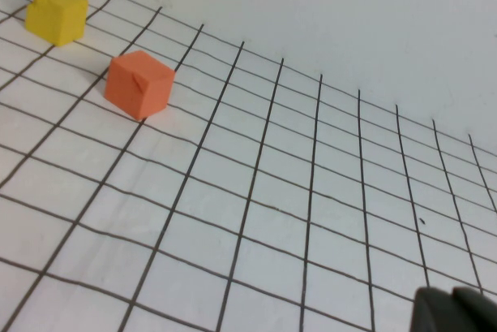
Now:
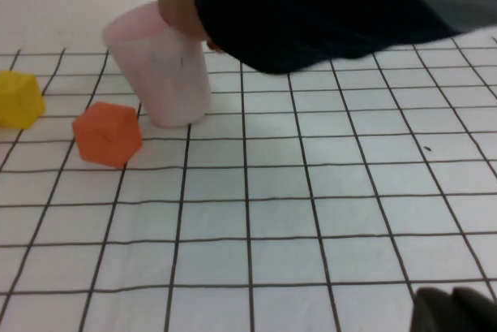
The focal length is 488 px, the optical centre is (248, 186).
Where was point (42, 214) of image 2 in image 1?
[49, 132]
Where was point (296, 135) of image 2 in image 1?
[309, 160]
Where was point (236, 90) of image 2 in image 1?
[267, 97]
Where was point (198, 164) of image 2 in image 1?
[212, 148]
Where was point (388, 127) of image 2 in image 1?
[393, 188]
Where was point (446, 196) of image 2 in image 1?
[427, 269]
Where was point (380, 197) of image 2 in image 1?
[369, 246]
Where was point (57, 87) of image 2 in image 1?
[100, 21]
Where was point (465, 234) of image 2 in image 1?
hidden
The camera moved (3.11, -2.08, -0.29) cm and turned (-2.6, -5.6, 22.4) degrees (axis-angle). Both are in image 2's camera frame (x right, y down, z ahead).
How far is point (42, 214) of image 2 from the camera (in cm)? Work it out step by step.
In image 1: (49, 132)
Lens distortion: small
With the camera's turn undone = (49, 132) rotated by (2.6, 5.6, -22.4) degrees = (92, 181)
Parallax in x = 92 - 42 = 50 px
Pixels from centre = 92 - 248 = -156 px
Depth = (focal length * move right - pixels from centre * move ahead) / parallax = (488 * 3.11 - (-156) * (-0.29)) / 50 = (1517.68 - 45.24) / 50 = 1472.44 / 50 = 29.4 cm
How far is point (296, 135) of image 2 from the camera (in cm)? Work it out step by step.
In image 1: (309, 160)
Lens distortion: small
With the camera's turn undone = (309, 160) rotated by (2.6, 5.6, -22.4) degrees = (338, 107)
Parallax in x = 338 - 296 = 42 px
Pixels from centre = 338 - 248 = 90 px
Depth = (focal length * move right - pixels from centre * move ahead) / parallax = (488 * 3.11 - 90 * (-0.29)) / 42 = (1517.68 - (-26.1)) / 42 = 1543.78 / 42 = 36.8 cm
